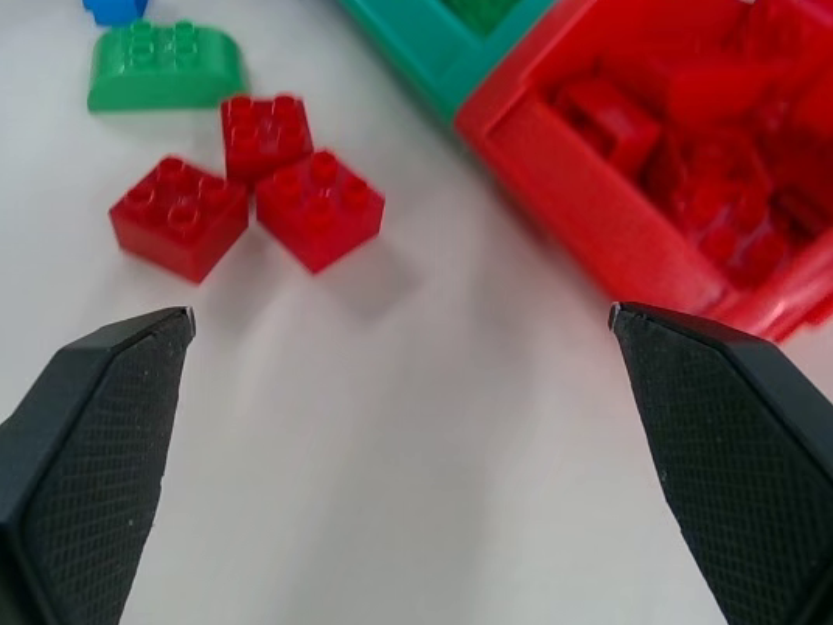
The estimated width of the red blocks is 3.6 centimeters.
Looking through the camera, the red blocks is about 20.2 centimeters away.
